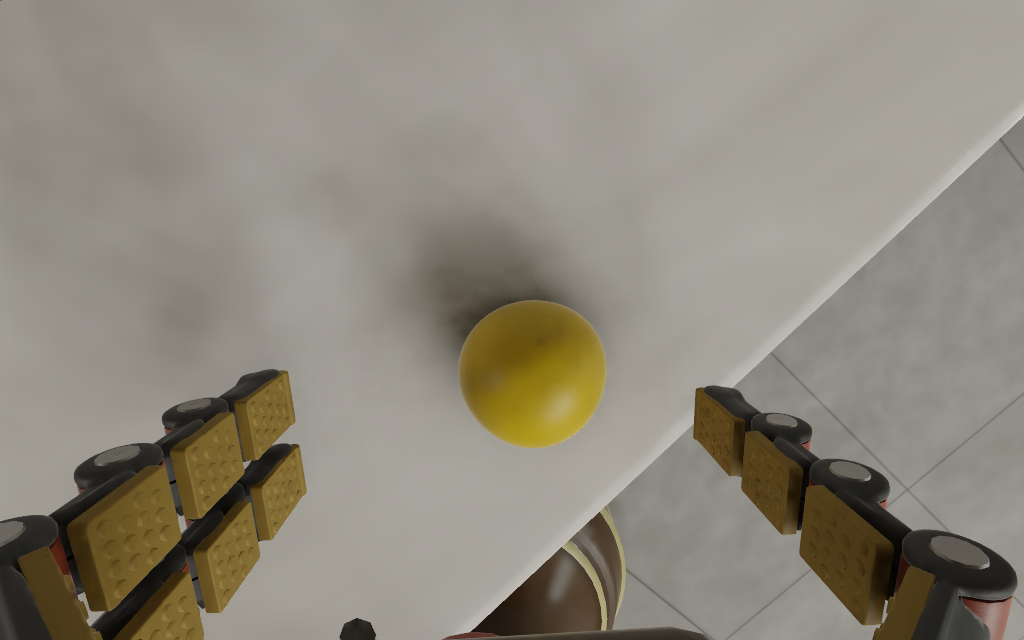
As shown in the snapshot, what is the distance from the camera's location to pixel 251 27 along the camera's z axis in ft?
0.526

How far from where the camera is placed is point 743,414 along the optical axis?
0.461 feet

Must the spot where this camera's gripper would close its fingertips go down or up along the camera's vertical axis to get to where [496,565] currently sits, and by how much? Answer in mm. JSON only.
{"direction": "down", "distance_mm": 73}

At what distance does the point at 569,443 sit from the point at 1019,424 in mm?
1359

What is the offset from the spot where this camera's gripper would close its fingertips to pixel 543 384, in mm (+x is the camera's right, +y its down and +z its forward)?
(14, -15, -23)

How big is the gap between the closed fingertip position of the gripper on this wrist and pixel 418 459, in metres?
0.053

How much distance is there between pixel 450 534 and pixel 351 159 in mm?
155

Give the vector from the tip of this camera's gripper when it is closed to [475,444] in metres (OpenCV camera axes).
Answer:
(-0.010, 0.016, 0.034)

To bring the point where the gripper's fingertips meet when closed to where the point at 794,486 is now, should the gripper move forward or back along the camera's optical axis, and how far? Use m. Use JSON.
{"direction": "back", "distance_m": 0.051}

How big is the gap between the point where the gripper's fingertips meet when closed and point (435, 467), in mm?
52

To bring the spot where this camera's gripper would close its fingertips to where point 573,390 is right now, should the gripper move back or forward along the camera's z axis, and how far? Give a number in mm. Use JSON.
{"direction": "back", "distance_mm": 20}

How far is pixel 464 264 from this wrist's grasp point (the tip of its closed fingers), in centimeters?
5.8

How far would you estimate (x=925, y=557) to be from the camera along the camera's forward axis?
0.276ft

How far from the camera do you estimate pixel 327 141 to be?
170 millimetres

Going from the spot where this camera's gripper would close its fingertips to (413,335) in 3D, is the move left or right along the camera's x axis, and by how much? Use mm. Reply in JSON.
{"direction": "left", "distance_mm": 33}

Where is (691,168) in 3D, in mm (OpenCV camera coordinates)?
(64, -54, 176)

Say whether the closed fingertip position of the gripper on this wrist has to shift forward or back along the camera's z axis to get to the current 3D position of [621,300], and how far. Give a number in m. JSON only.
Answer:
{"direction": "forward", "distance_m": 0.021}

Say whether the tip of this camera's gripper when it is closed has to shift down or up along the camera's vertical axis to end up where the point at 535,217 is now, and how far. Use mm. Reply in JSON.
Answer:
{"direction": "up", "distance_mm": 71}

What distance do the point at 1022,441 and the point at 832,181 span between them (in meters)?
1.347

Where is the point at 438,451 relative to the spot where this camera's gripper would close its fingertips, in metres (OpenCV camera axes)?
(-0.025, 0.019, 0.034)
